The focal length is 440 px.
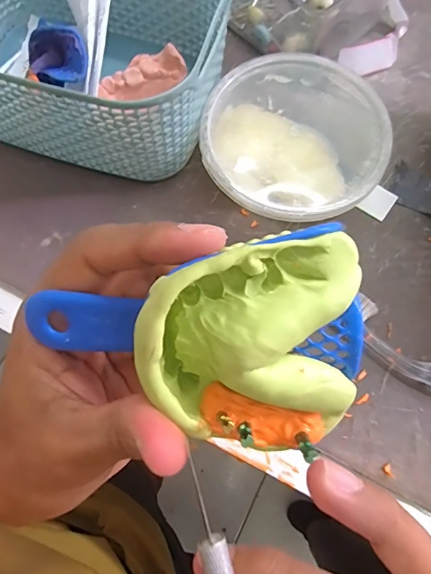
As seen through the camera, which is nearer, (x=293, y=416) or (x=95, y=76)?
(x=293, y=416)

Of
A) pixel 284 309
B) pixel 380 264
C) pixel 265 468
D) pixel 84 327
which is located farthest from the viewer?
pixel 380 264

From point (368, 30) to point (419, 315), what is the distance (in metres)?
0.207

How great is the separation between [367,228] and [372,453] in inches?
5.16

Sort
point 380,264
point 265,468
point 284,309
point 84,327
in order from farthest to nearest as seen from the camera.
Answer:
point 380,264 > point 265,468 > point 84,327 > point 284,309

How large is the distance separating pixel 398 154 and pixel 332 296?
0.695 ft

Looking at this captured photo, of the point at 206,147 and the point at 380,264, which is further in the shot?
the point at 380,264

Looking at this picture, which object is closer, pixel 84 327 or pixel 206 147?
pixel 84 327

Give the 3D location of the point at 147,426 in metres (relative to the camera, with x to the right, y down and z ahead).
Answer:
(-0.018, 0.038, 0.118)

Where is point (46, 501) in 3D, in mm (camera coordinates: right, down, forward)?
(-60, 76, 154)

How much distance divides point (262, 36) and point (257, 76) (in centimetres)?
6.4

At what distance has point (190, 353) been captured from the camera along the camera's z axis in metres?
0.128

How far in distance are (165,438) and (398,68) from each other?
306 millimetres

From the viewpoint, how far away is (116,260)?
5.17 inches

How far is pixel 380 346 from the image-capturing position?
0.244 m

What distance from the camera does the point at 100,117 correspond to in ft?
0.686

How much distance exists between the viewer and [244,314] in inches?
4.63

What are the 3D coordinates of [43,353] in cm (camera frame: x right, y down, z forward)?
(-6.1, 2.4, 15.4)

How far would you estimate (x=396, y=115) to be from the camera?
29.6 centimetres

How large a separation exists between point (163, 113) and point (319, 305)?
5.35 inches

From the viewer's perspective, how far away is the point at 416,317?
25.2 cm

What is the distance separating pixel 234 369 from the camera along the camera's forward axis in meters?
0.116

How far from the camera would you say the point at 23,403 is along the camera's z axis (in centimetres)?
15.5
